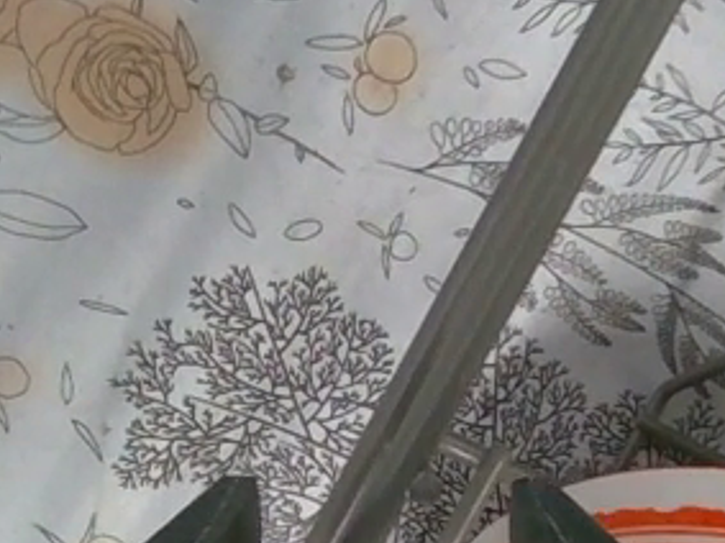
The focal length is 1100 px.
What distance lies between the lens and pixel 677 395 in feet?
0.756

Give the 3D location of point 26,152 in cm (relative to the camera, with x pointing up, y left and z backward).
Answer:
(2.2, 6.3, -21.3)

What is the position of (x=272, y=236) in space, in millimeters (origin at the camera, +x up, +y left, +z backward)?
(6, 17, -219)

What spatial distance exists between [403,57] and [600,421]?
0.085m

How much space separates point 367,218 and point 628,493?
0.251 ft

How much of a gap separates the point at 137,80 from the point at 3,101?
0.025 m

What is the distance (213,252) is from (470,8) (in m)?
0.069

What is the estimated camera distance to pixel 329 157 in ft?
0.715

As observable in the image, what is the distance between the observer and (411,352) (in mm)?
219

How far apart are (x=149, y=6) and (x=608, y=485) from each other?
121mm

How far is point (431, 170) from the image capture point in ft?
0.722

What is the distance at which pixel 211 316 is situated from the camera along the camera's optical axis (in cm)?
21.9

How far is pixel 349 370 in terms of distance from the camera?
0.733 feet

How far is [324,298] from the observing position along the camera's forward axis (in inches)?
8.70

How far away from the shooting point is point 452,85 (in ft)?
0.716

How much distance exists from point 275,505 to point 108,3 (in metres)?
0.103

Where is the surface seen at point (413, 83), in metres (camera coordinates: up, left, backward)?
(0.036, -0.010, -0.218)

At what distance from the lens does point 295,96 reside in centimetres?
21.6
